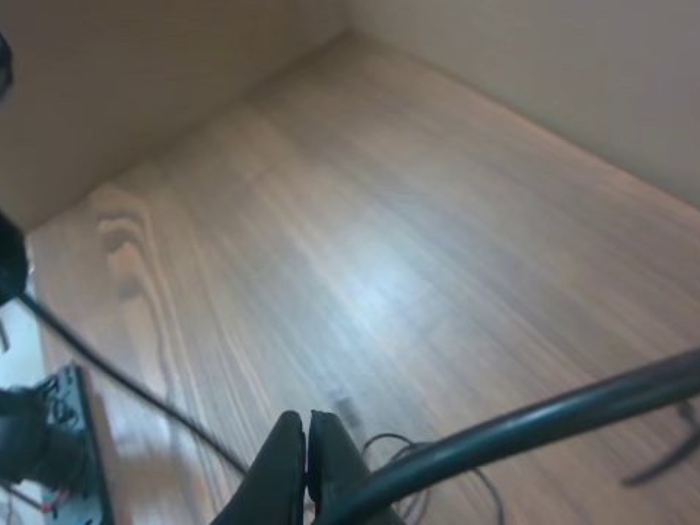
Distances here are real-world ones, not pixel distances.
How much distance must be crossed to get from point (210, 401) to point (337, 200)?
1.114 feet

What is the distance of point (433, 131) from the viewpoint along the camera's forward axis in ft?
2.479

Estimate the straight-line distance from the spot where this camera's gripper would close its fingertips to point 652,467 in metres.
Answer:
0.455

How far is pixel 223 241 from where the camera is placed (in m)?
0.726

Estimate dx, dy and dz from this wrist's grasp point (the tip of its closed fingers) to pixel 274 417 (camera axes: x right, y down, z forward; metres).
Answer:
(-0.079, 0.144, 0.443)

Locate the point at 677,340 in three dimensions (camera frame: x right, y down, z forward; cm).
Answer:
(32.1, 7.7, 48.9)

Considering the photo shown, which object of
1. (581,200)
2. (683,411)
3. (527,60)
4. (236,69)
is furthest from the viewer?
(236,69)

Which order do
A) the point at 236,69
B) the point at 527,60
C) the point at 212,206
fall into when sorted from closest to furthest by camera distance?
the point at 527,60 < the point at 212,206 < the point at 236,69

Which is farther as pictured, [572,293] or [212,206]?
[212,206]

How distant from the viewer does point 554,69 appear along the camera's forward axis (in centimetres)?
63.5

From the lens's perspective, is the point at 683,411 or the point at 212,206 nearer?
the point at 683,411

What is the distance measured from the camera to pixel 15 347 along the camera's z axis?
1826mm

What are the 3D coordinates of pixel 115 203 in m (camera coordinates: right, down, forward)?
(-0.443, -0.112, 0.859)

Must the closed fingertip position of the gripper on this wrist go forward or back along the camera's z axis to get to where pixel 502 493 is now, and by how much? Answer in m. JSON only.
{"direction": "forward", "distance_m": 0.350}

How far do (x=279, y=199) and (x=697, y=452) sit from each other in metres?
0.588

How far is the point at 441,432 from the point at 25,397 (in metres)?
0.433

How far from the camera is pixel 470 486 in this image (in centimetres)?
45.4

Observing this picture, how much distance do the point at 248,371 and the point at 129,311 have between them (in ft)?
0.796

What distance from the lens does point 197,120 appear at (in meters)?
0.931

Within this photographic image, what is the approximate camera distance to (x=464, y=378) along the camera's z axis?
51.5 cm

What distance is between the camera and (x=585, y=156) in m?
0.654

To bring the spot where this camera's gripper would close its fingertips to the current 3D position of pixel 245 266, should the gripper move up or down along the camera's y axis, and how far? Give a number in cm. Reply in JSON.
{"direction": "up", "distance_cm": 2.9}

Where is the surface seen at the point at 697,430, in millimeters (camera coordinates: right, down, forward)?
(306, 149, 441)

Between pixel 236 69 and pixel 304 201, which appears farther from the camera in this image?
pixel 236 69

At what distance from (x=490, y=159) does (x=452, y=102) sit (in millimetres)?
151

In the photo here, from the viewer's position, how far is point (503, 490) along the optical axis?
1.461 ft

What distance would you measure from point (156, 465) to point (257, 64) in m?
0.750
